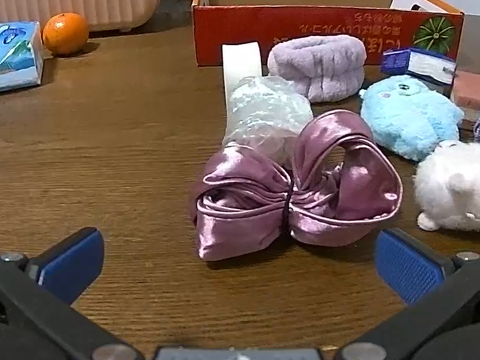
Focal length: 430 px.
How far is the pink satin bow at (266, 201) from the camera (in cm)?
21.2
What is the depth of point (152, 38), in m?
0.580
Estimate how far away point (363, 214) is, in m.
0.207
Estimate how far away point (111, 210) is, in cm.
26.2
